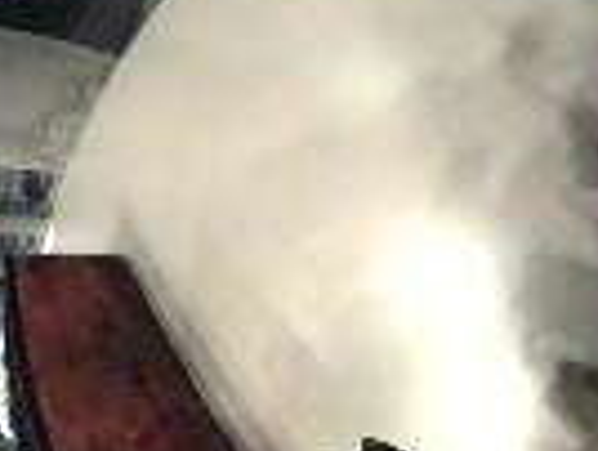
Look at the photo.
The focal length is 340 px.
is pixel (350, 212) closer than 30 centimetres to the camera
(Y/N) Y
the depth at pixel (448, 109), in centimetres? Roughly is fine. Around 16 centimetres.
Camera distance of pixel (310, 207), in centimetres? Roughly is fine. Estimated at 21 centimetres.
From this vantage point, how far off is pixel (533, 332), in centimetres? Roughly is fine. Approximately 11 centimetres.
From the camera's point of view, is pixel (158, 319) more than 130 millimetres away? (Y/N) Y
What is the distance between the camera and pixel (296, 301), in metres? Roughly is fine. Approximately 0.20 metres.
